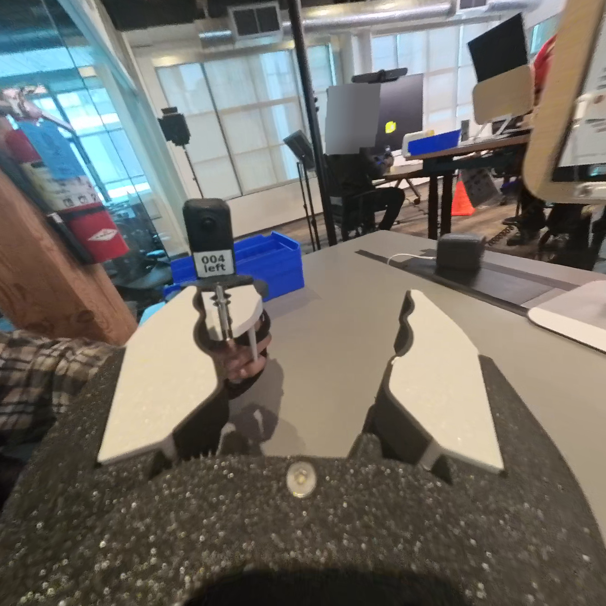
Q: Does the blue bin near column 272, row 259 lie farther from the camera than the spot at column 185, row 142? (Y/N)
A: N
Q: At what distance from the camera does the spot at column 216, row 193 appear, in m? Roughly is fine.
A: 4.61
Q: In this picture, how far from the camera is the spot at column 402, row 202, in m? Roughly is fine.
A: 2.46
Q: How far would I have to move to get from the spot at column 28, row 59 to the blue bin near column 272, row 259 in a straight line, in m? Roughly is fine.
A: 4.74
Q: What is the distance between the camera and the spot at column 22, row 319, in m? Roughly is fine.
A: 0.61
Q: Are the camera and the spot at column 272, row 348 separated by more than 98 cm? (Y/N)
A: N
